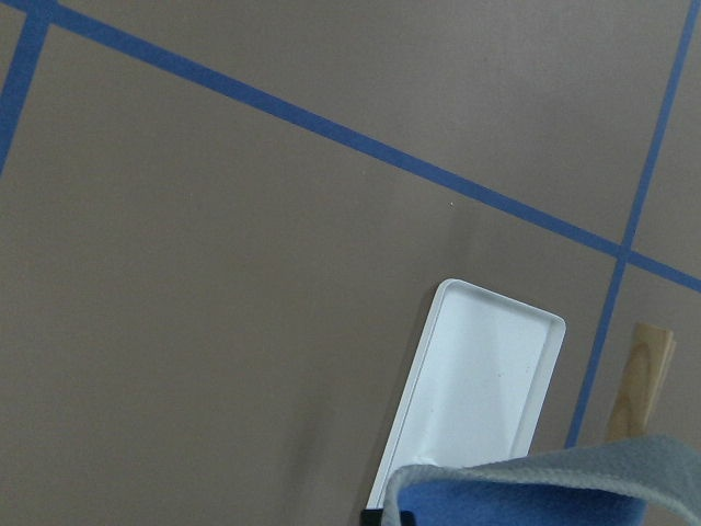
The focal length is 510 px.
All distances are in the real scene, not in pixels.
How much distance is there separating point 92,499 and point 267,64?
0.25m

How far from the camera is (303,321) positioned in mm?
304

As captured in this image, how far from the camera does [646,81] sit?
383mm

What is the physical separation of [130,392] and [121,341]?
29mm

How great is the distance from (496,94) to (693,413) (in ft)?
1.09

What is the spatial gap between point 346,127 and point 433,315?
0.13 metres

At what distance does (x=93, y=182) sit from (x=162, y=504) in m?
0.18

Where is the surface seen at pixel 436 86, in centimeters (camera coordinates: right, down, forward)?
(5.4, -11.3, 32.0)

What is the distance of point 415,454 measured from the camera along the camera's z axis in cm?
33.5

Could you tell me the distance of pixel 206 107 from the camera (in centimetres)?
27.2

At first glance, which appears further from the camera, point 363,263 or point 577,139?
point 577,139

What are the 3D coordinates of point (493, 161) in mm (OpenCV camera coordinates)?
(95, -70, 341)

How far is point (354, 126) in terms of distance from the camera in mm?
303

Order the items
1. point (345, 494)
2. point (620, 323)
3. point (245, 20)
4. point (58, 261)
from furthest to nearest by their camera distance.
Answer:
1. point (620, 323)
2. point (345, 494)
3. point (245, 20)
4. point (58, 261)

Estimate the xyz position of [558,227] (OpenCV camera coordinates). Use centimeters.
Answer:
(14.8, -2.8, 36.5)

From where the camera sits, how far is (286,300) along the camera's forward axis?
0.981 feet

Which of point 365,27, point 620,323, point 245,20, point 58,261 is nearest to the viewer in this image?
point 58,261

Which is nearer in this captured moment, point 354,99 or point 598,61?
point 354,99

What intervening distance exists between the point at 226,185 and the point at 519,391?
9.69 inches

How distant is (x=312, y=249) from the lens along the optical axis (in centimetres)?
30.1

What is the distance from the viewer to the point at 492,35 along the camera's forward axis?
0.33 metres

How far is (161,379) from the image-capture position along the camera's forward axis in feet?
0.91

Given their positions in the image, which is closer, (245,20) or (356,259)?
(245,20)
